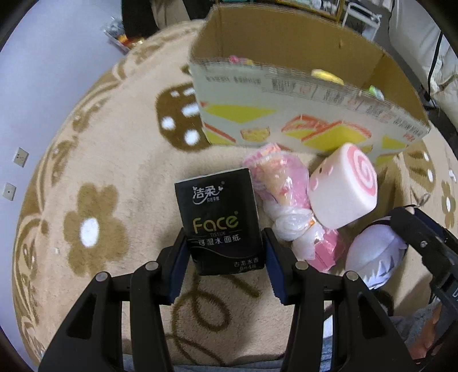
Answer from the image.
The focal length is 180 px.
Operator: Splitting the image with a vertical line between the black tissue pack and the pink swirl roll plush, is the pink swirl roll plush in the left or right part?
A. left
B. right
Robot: B. right
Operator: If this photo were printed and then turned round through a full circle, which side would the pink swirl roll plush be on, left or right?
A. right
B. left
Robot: A. right
